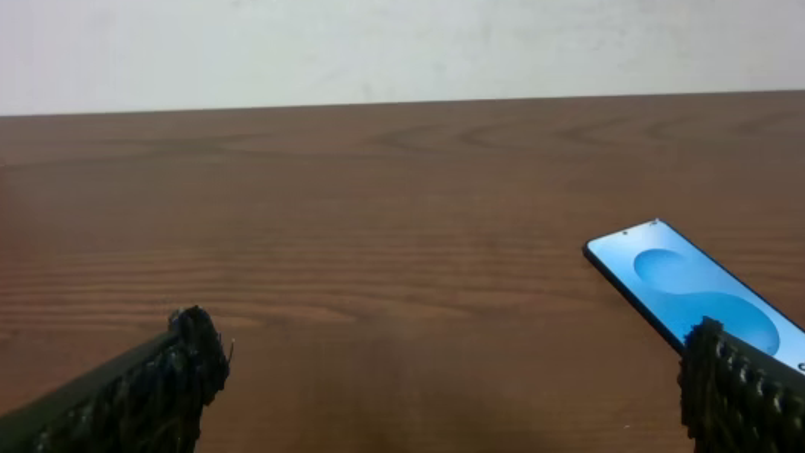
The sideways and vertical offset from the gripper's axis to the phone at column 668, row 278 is 14.8 cm to the right and 13.5 cm down.
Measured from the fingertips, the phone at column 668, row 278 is 28.3 cm away.
